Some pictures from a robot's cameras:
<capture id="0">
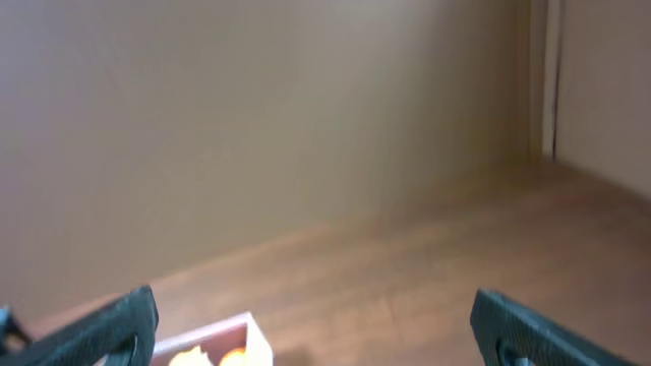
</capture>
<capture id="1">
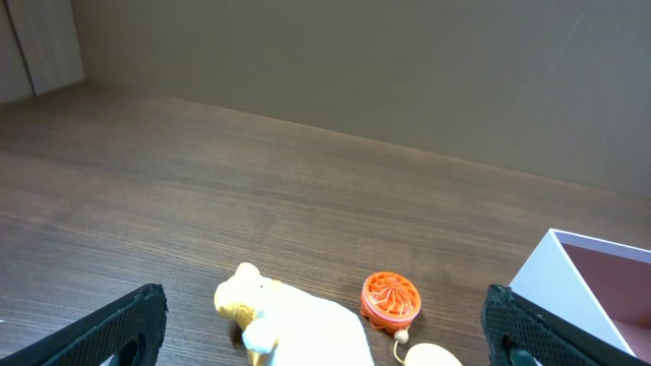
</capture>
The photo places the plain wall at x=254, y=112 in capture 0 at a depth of 68.8 cm.
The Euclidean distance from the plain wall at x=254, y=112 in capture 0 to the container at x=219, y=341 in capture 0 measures 43.1 cm.
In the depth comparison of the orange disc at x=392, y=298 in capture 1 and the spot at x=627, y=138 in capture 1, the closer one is the orange disc at x=392, y=298 in capture 1.
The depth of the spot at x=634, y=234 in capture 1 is 49.7 cm.
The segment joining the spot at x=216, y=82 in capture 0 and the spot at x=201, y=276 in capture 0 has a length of 45.1 cm.
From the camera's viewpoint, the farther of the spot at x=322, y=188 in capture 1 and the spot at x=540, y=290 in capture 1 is the spot at x=322, y=188 in capture 1.
